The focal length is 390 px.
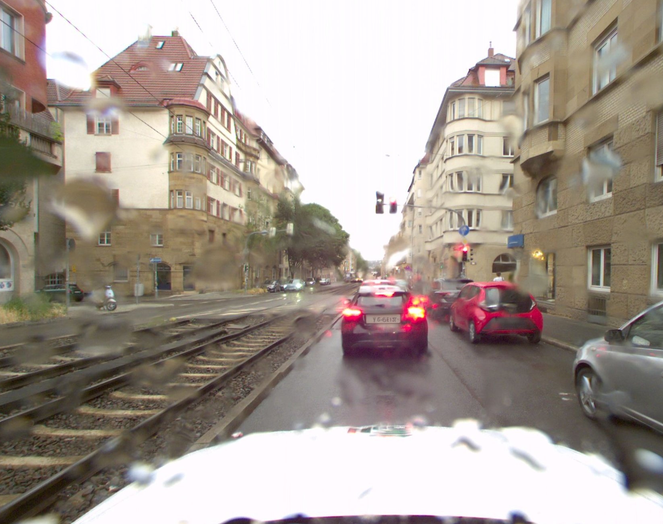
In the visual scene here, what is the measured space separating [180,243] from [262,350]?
3066 cm

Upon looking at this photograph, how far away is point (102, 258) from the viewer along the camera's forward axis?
37.2 metres

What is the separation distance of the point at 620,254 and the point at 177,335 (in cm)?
1230

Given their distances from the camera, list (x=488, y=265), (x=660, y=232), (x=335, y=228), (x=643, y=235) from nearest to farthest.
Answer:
(x=660, y=232) < (x=643, y=235) < (x=488, y=265) < (x=335, y=228)

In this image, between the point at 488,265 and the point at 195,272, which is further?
the point at 195,272

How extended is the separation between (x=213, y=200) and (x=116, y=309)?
23337 millimetres

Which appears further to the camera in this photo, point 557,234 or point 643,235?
point 557,234

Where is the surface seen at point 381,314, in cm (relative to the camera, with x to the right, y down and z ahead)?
(101, 102, 758)

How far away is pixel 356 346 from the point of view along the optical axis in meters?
7.55

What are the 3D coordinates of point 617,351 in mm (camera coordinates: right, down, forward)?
(2776, 849, 3448)

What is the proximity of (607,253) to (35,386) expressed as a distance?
13695 mm

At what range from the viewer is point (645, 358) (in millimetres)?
3064

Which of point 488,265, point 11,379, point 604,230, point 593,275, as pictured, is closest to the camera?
point 11,379

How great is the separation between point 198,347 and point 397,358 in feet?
14.5

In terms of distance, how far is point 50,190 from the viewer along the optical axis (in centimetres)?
4006

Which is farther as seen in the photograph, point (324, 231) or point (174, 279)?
point (324, 231)

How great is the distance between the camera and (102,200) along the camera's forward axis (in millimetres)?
37808

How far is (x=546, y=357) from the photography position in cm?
706

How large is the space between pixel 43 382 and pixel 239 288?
42.4 m

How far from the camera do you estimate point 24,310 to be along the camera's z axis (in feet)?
47.2

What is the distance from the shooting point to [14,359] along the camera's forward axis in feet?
26.2

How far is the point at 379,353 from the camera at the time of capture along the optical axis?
24.5ft

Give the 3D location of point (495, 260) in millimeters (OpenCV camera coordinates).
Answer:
(16589, -161, 37460)
